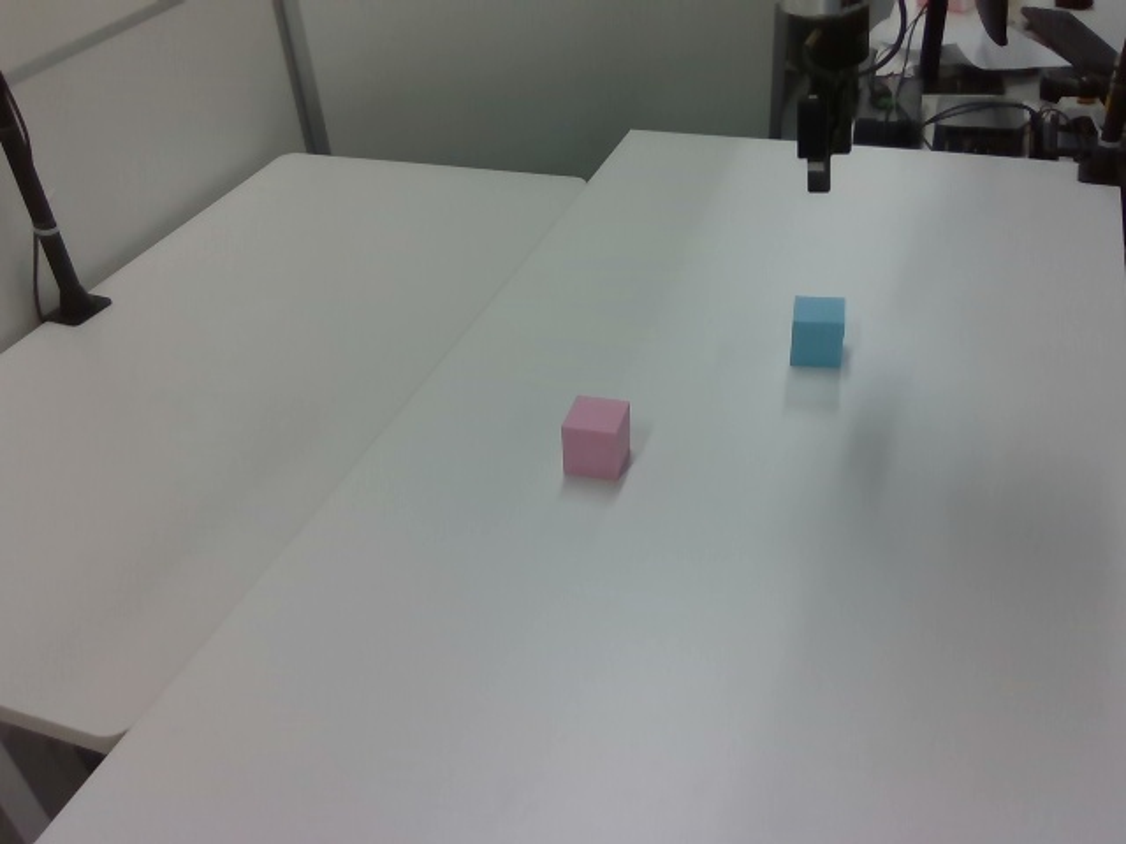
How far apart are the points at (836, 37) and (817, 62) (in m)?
0.03
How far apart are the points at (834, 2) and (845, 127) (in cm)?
17.5
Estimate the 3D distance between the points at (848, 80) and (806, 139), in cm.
7.5
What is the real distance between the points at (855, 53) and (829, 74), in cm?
3.0
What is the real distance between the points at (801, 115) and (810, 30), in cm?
7.6
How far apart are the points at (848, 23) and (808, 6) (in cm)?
4.3
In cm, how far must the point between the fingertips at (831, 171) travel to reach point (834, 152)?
4.4
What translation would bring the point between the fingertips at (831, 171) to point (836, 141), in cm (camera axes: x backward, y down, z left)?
-2.4, -3.7, -1.2
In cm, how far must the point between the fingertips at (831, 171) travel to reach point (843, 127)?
5.2
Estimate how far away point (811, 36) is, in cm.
99.8
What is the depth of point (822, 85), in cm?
101.9
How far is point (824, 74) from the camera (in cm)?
101.3
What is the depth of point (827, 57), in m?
1.00
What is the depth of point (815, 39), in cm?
99.7
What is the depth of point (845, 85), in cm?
105.6
